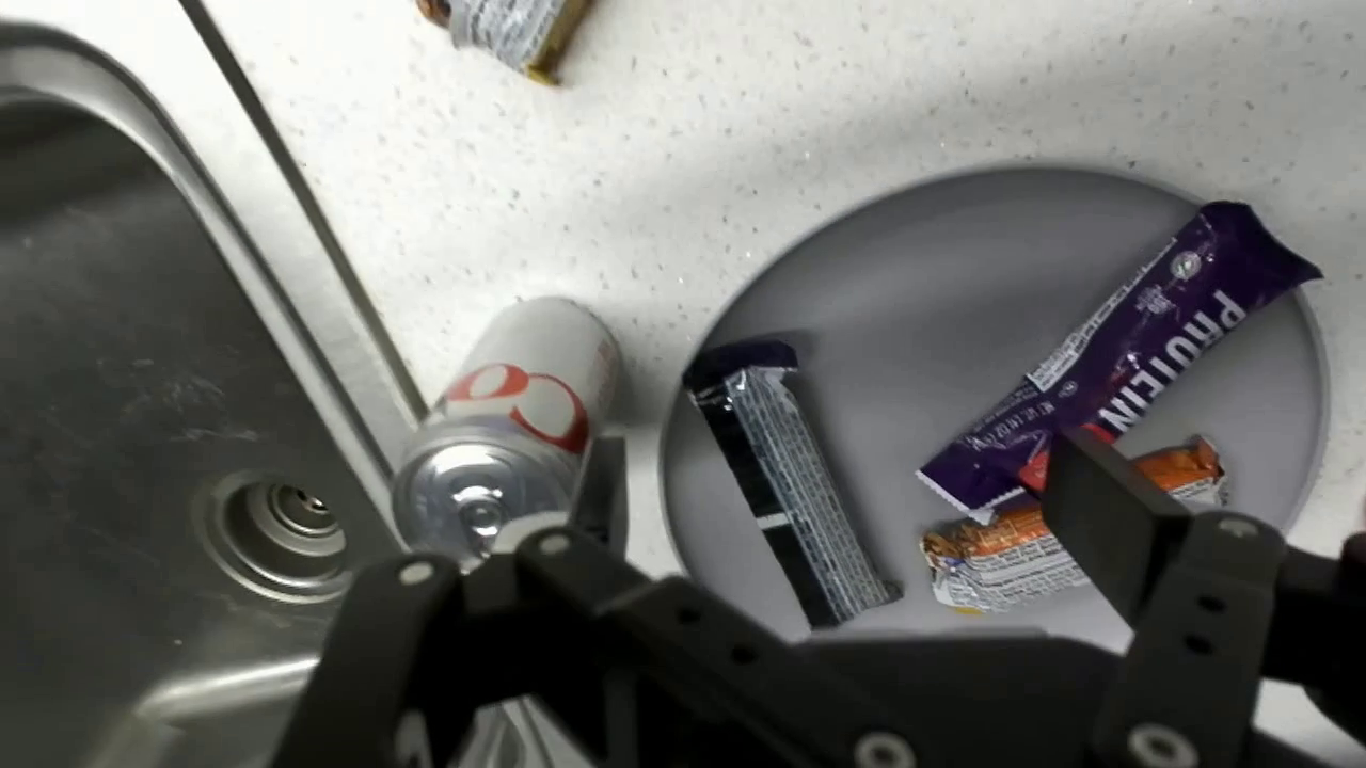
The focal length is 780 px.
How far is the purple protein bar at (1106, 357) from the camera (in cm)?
27.2
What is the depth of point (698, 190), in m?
0.286
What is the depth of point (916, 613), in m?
0.373
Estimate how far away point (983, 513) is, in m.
0.319
